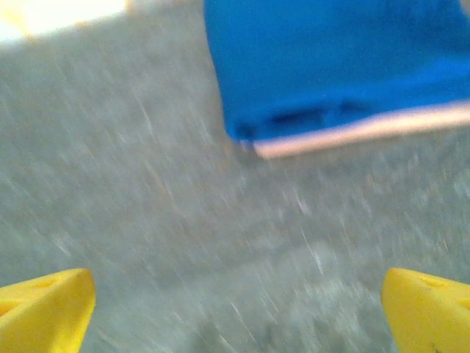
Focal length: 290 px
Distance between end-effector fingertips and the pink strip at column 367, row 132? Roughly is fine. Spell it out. nineteen centimetres
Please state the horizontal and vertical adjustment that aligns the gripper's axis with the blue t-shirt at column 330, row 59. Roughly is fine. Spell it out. seven centimetres right; six centimetres up
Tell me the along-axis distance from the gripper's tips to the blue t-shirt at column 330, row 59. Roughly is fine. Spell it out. seventeen centimetres
